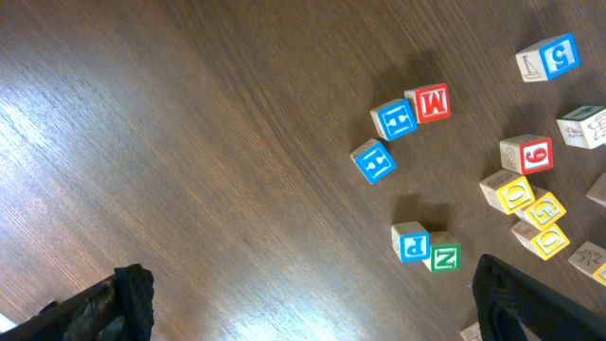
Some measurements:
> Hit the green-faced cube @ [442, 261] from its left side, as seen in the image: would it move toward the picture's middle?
no
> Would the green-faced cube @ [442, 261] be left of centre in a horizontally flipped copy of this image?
yes
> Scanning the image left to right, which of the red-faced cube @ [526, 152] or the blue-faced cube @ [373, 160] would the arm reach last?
the red-faced cube
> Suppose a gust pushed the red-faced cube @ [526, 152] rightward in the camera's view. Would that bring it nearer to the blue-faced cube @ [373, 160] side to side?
no
